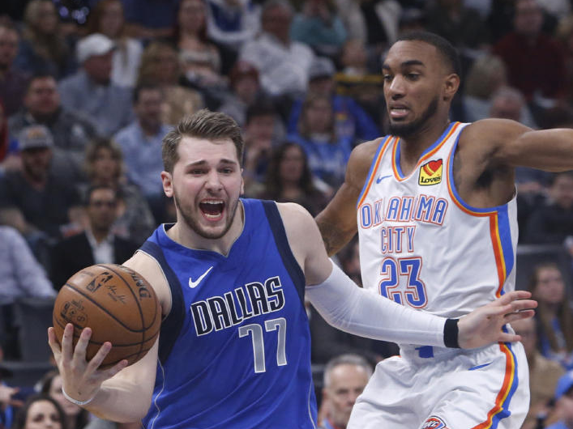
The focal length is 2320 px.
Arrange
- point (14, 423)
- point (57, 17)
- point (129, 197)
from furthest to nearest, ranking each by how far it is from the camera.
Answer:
point (57, 17)
point (129, 197)
point (14, 423)

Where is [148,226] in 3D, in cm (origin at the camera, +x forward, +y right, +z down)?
(1809, -107, 9)

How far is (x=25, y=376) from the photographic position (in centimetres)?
1555

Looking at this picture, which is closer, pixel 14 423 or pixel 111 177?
pixel 14 423

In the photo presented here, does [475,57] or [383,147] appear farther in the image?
[475,57]

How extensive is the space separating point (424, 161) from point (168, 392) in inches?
88.9

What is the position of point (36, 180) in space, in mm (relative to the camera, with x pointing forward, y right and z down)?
(18226, -1956, -270)

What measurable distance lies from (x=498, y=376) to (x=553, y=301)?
8.72 metres

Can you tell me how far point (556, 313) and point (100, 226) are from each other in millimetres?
3698

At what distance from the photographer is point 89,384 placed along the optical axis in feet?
22.9

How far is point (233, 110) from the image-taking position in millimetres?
21245

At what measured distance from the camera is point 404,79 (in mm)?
9755

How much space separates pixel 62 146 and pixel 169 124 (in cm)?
129

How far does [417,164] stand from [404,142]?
0.27m

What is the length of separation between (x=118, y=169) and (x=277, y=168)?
127cm

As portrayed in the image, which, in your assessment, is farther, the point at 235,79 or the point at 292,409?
the point at 235,79

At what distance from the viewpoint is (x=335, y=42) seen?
25050mm

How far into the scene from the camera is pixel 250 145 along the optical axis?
66.5 feet

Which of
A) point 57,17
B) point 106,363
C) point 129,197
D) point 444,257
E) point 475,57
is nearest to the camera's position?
point 106,363

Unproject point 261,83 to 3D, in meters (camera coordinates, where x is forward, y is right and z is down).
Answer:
(23.29, -0.25, -1.31)

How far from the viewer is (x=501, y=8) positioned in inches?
1090

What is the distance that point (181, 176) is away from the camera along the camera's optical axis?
7.87 meters

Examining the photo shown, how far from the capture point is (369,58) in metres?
25.1
